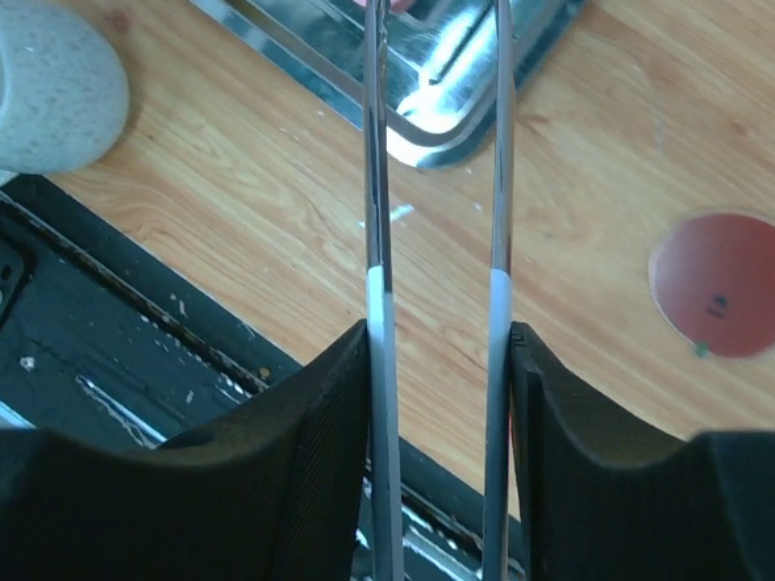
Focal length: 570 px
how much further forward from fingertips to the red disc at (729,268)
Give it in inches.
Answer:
About 4.6 inches along the axis.
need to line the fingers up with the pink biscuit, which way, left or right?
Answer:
Easy: left.
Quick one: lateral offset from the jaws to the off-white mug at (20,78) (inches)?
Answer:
Maybe 8.4 inches left.
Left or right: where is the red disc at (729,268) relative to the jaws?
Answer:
Right.
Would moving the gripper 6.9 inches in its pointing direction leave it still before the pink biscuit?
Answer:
Yep
